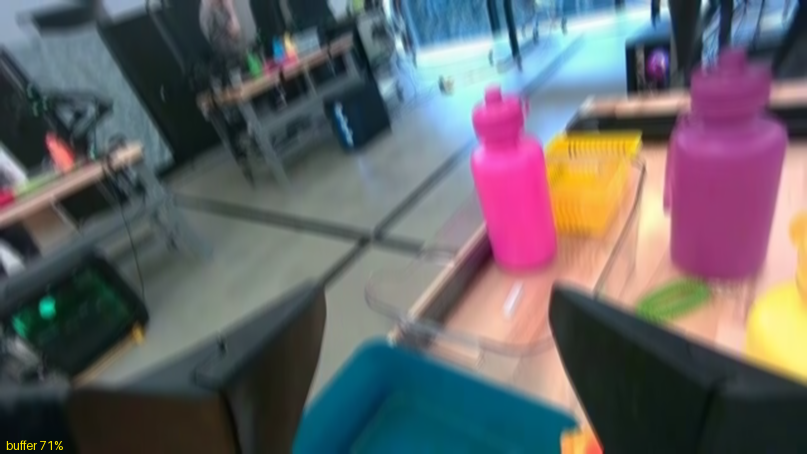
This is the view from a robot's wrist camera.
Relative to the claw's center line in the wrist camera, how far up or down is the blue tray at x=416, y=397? down by 20.4cm
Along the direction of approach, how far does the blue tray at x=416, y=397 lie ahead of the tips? 18.9cm
